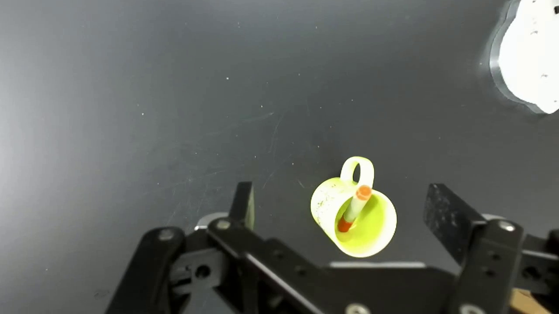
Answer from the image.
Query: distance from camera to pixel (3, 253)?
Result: 41 centimetres.
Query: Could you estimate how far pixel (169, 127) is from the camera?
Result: 43 centimetres.
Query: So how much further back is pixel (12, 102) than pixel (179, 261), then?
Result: 29 centimetres.
